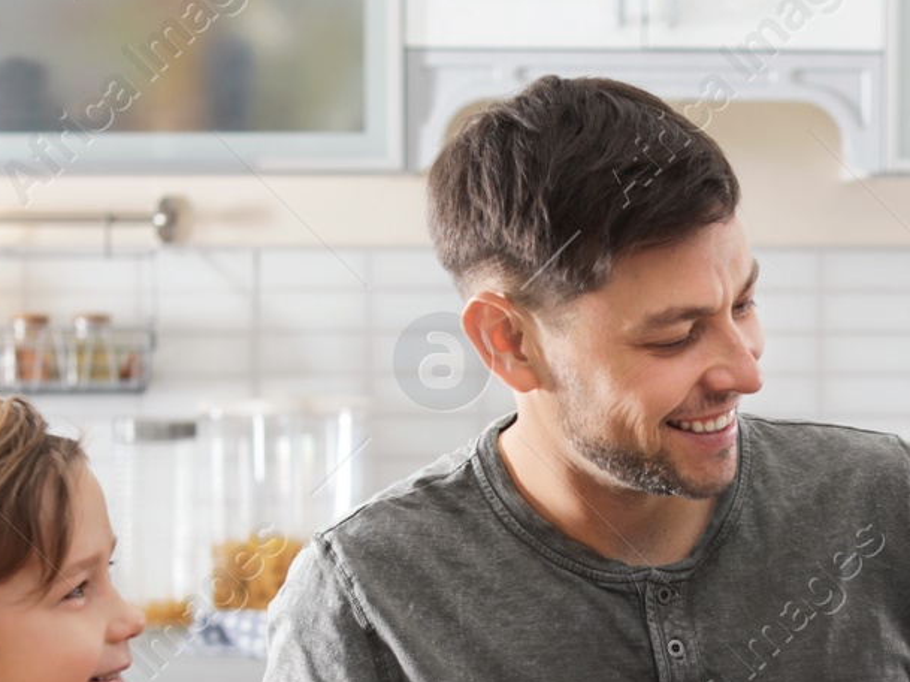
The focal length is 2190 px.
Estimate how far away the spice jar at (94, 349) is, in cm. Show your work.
Opposite edges: (89, 312), (91, 386)
True span: about 12.5 cm
Apparent span = sqrt((91 - 89)^2 + (386 - 312)^2) = 74 px
Distance = focal length * true span / apparent span = 2190 * 12.5 / 74 = 369.9 cm
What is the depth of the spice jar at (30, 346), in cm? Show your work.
Opposite edges: (30, 312), (30, 389)
True span: about 13.0 cm
Apparent span = 389 - 312 = 77 px
Distance = focal length * true span / apparent span = 2190 * 13.0 / 77 = 369.7 cm
